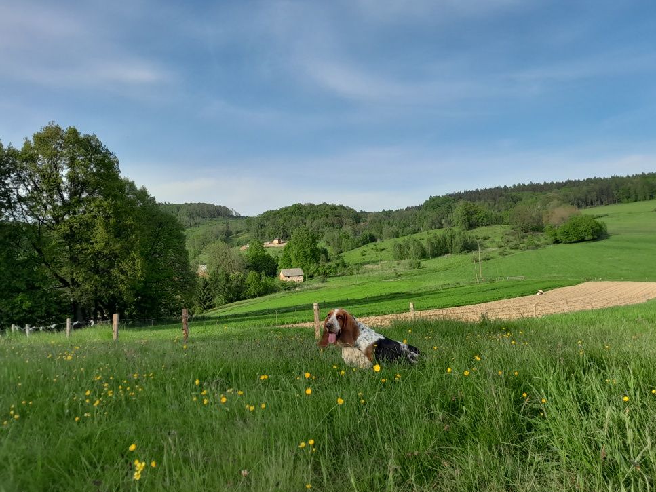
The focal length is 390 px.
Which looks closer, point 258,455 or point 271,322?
point 258,455

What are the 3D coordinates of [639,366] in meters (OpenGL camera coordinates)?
(3.02, -1.17, -3.73)

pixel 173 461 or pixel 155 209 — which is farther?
pixel 155 209

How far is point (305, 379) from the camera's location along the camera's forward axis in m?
4.66

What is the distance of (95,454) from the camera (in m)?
3.21

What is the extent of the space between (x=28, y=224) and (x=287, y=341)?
24.6 m

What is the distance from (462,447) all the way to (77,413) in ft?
12.7

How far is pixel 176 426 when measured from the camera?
359 cm

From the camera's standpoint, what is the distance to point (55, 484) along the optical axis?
2761 millimetres

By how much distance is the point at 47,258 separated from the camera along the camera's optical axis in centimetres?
2549

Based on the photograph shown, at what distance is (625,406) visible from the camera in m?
3.04

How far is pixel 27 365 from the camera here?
6178 mm

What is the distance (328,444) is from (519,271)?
8271 cm

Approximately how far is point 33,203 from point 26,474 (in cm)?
2917

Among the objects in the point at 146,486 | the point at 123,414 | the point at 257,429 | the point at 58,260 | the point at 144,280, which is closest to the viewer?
the point at 146,486

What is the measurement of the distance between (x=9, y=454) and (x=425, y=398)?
134 inches

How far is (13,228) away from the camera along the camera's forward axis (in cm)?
2503

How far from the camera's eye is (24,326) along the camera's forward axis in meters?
25.2

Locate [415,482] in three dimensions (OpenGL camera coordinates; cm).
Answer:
(59, -160, -263)

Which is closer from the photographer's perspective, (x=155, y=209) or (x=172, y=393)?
(x=172, y=393)

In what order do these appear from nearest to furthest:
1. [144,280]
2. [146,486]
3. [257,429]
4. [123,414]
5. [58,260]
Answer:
[146,486] < [257,429] < [123,414] < [58,260] < [144,280]

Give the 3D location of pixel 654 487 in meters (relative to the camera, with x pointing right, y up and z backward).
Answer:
(1.93, -1.43, -2.27)

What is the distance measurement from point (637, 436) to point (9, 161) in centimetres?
3258
